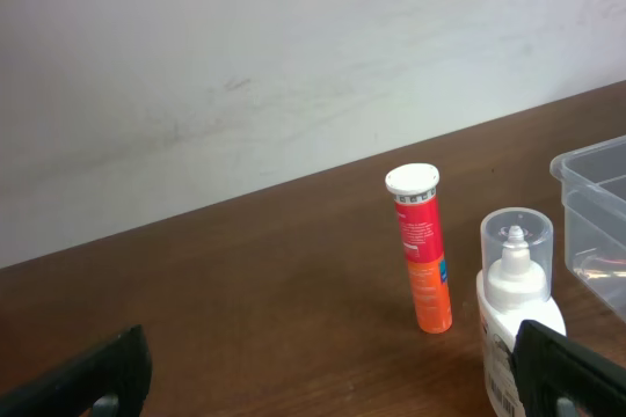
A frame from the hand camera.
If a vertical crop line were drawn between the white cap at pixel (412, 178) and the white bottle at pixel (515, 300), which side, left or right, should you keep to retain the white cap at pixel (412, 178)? left
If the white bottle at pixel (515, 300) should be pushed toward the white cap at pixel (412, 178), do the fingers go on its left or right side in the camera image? right
